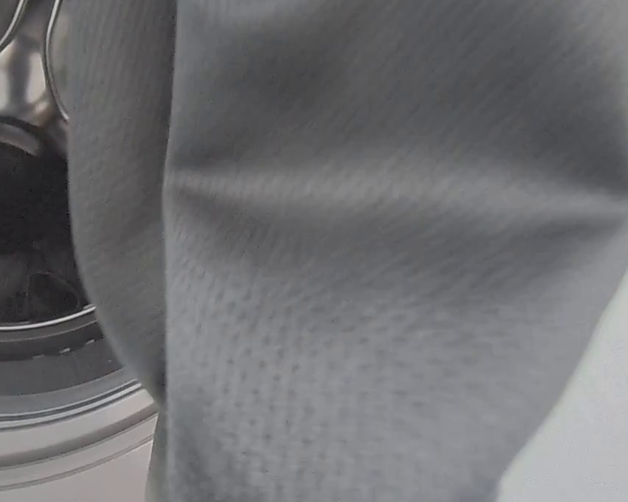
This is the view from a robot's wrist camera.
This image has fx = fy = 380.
What's the z-distance of the spot at pixel column 127, row 482 from the camera in centimeters?
30.7
What's nearer the camera in this picture, the spot at pixel column 57, row 483 or the spot at pixel column 45, row 172?
spot at pixel column 57, row 483
Can you tell how far the spot at pixel column 3, row 129 is from the camera in centimeters?
33.0
If you measured straight from the spot at pixel column 3, row 129 to the spot at pixel column 127, row 482 with a ruler, what would you get in centimeters?
39.1
What depth would a depth sensor at the camera report for the spot at pixel column 54, row 434 in centimeters?
22.3
Which of the spot at pixel column 584, row 403 and the spot at pixel column 4, row 172 is at the greater distance from the camera?
spot at pixel column 584, row 403
Measure how far the spot at pixel column 45, row 172 and the spot at pixel column 584, row 403 are from each other. Report lengths in centimeters.
120.9
